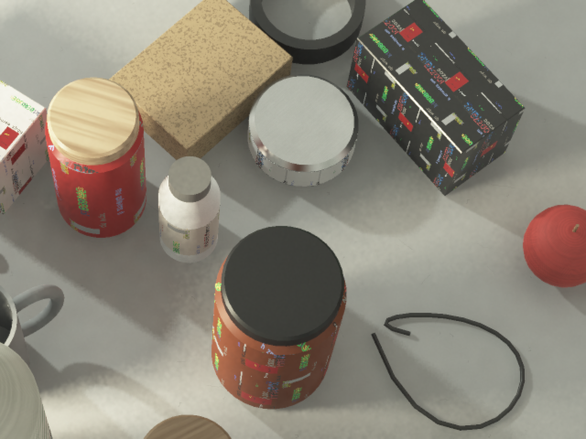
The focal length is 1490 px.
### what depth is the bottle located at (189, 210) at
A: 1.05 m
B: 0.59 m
A

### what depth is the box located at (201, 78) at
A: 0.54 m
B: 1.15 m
B

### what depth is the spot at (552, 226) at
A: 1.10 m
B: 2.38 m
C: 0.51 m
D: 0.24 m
A

